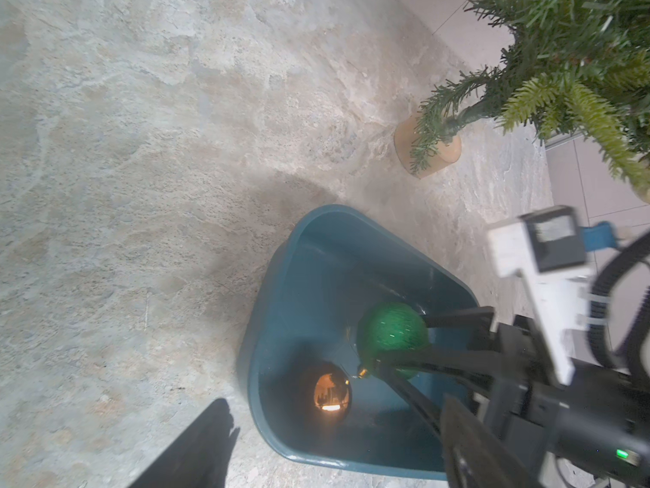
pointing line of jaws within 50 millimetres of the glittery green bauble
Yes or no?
No
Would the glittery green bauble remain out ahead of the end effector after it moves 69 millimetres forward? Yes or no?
Yes
